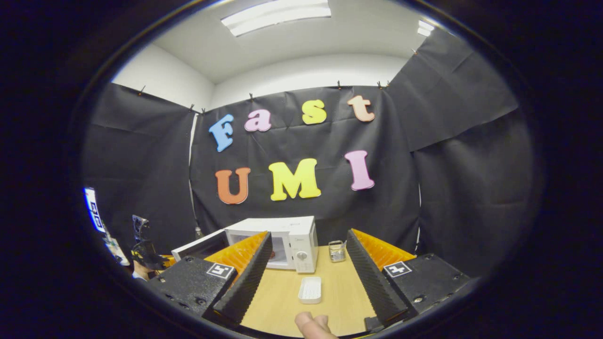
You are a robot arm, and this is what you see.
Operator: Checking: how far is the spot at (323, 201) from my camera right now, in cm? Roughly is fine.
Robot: About 104cm
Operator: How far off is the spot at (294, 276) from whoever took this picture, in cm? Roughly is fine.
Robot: About 53cm
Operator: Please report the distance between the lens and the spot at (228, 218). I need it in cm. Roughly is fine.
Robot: About 108cm
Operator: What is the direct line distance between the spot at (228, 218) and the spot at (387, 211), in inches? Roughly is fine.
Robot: About 49in
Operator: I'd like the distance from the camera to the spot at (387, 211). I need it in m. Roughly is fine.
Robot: About 0.96m
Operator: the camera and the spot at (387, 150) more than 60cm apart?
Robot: Yes
